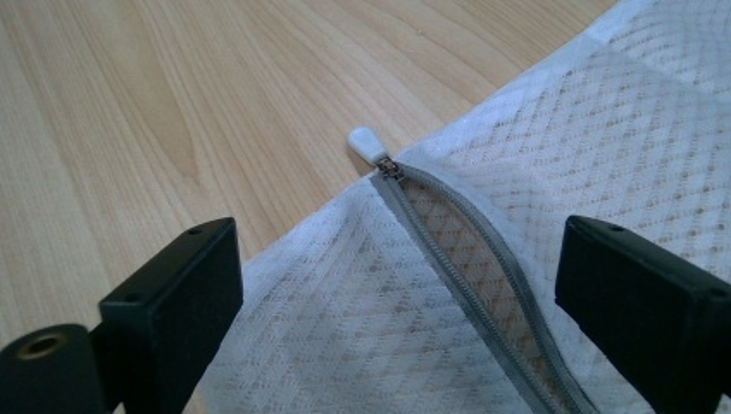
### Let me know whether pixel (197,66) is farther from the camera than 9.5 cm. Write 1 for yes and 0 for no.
1

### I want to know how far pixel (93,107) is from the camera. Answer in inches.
Approx. 6.0 in

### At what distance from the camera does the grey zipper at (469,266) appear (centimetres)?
Approx. 12.0 cm

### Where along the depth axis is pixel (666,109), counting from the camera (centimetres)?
Approx. 14.2 cm

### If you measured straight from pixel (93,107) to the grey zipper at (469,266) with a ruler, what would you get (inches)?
Approx. 6.3 in

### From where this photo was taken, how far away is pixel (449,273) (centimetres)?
Approx. 11.6 cm

